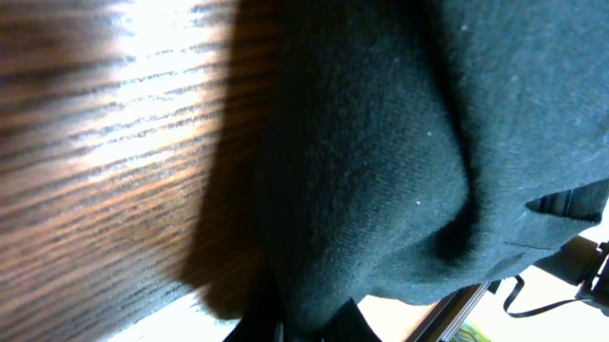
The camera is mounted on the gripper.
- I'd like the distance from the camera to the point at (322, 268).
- About 2.7 inches.
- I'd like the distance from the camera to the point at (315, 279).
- About 2.7 inches.
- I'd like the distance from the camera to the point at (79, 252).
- About 2.4 inches.
